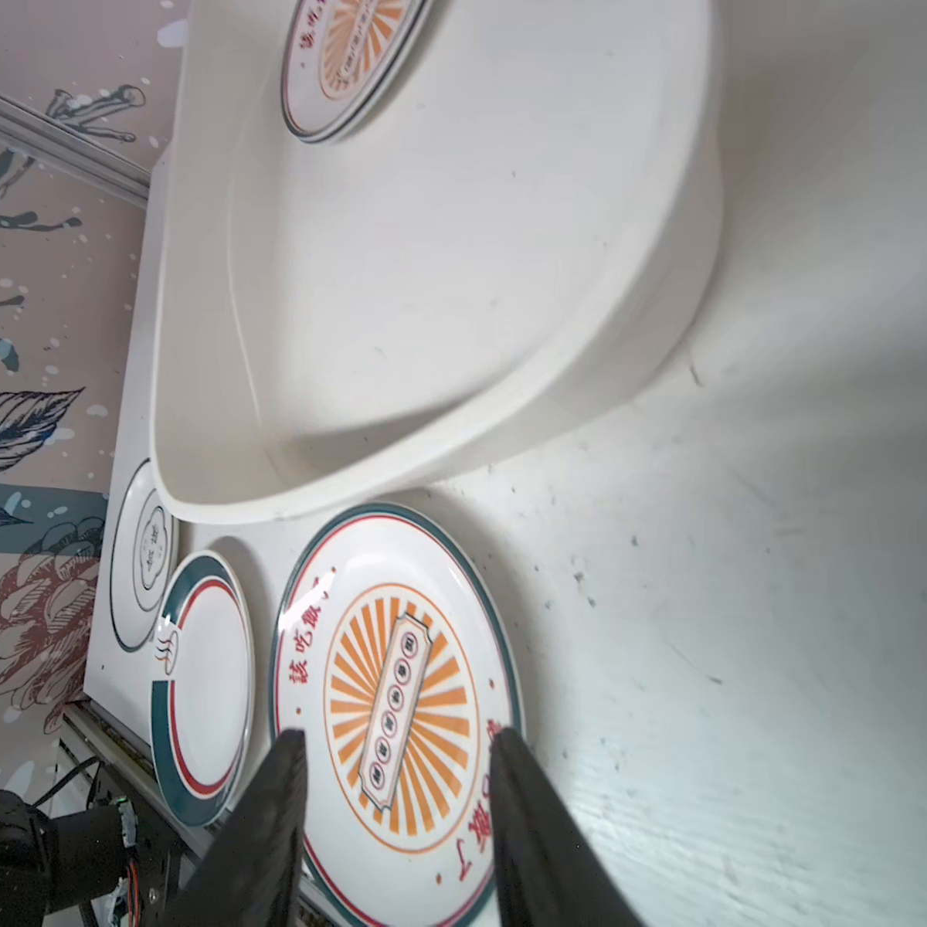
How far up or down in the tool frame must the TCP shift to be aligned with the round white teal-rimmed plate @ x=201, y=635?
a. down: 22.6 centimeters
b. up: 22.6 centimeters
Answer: a
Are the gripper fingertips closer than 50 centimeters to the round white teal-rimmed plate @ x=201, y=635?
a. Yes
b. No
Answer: a
